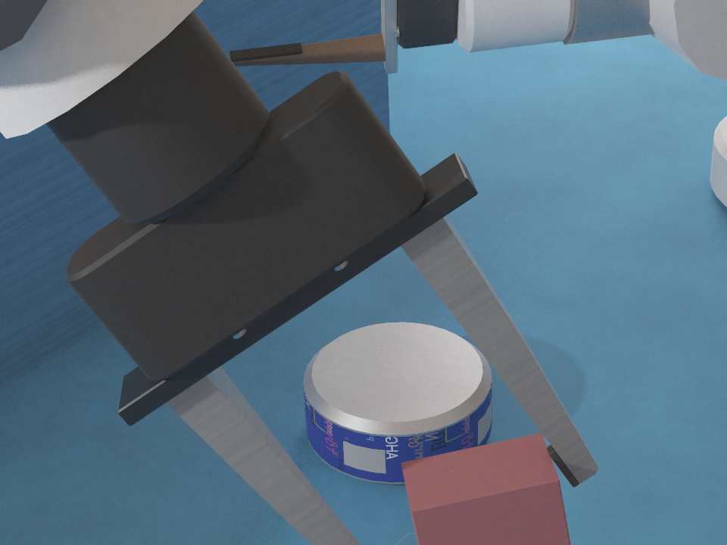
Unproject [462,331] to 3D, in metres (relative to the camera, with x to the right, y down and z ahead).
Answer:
(0.050, 0.030, 0.789)

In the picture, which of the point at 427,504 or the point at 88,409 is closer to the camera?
the point at 427,504

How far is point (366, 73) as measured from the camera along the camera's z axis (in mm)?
920

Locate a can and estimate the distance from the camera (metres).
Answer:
[395, 399], 0.684 metres

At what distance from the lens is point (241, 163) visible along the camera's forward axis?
1.331 feet

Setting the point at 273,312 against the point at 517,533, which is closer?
the point at 273,312

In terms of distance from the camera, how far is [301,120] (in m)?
0.41

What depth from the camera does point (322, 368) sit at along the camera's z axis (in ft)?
2.32

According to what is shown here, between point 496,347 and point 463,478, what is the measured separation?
0.04 metres

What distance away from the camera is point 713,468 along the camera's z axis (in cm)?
69.0

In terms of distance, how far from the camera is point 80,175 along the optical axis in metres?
0.76

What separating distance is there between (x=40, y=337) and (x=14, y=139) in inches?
4.22

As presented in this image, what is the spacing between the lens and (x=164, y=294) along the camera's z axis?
1.381 ft

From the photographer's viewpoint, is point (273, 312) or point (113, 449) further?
point (113, 449)

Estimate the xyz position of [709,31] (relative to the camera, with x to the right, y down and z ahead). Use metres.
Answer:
(0.154, -0.107, 0.695)

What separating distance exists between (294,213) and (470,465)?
104 millimetres

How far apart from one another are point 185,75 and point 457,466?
15.0cm

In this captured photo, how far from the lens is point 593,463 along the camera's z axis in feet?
1.52
